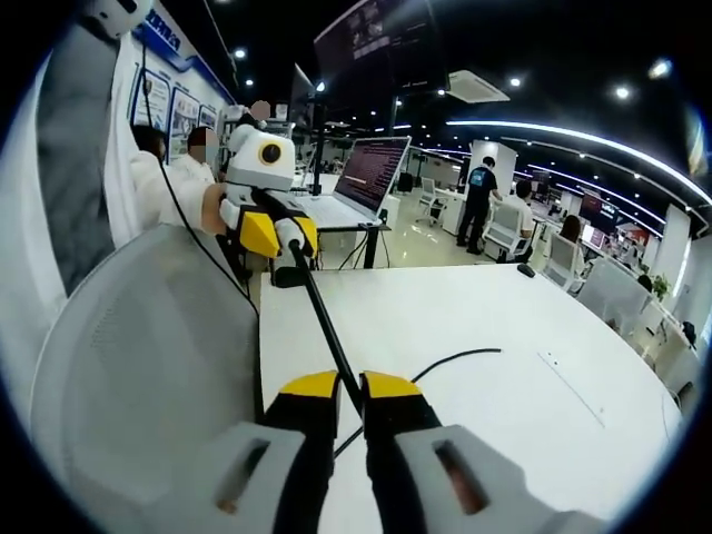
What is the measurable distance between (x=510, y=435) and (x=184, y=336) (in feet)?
1.583

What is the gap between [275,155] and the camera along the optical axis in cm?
22.7

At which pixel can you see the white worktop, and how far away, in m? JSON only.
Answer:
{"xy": [488, 300], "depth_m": 0.607}

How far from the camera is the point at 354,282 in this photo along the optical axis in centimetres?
62.0

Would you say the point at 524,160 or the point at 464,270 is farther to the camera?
the point at 524,160

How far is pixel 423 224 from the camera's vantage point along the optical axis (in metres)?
4.375

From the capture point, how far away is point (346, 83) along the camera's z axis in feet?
1.999

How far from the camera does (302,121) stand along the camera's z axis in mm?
1254

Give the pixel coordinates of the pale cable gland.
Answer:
(287, 230)

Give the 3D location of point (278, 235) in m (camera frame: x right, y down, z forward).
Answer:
(-0.061, -0.026, 0.178)

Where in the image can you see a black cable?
[324,314]

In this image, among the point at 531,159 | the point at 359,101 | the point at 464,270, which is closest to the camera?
the point at 359,101

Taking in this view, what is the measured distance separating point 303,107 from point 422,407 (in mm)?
1571

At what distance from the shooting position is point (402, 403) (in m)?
0.076

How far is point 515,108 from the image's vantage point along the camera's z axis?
251.9 centimetres

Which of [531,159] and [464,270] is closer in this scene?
[464,270]

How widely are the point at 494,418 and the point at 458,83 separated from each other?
3579 millimetres

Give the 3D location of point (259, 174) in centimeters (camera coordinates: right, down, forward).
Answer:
(-10.6, -10.4, 22.8)

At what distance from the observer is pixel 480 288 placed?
674 millimetres

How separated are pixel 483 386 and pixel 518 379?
9.4cm
